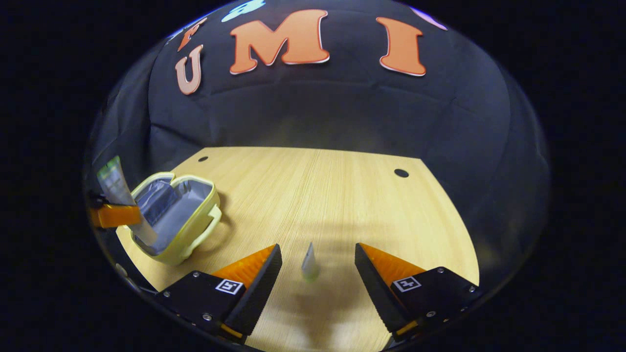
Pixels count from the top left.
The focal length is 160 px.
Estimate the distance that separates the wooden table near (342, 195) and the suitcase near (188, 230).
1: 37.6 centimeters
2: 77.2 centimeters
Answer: 1
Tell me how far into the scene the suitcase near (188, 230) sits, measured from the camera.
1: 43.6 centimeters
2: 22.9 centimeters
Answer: 2
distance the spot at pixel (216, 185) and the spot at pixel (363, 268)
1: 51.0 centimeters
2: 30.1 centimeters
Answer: 1
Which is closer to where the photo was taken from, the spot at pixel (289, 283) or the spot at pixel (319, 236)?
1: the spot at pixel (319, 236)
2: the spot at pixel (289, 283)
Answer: 2
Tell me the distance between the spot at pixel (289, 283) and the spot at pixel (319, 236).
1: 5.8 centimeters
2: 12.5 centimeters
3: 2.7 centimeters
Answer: 2
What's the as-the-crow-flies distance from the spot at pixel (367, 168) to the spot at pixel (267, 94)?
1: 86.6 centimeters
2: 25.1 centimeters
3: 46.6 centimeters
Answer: 3
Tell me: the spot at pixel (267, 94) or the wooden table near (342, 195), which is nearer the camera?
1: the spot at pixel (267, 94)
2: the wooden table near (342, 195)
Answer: 2
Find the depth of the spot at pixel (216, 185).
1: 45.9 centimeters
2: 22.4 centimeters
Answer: 1
